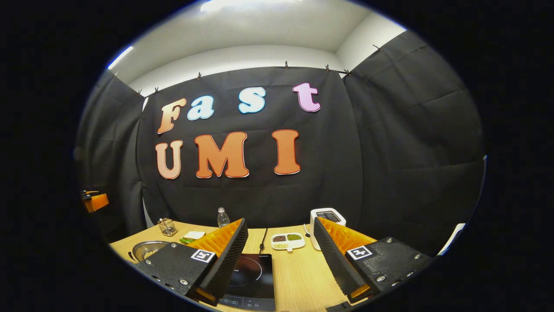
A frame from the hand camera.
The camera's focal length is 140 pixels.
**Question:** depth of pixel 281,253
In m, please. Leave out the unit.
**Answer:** 0.46

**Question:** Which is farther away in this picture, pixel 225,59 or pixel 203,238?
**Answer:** pixel 225,59

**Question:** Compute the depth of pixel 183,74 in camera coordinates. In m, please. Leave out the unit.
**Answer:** 0.90

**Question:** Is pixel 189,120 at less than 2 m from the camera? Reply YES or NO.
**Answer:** YES

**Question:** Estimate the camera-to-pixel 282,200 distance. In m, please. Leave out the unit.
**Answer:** 0.83

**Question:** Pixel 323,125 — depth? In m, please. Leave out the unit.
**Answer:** 0.87

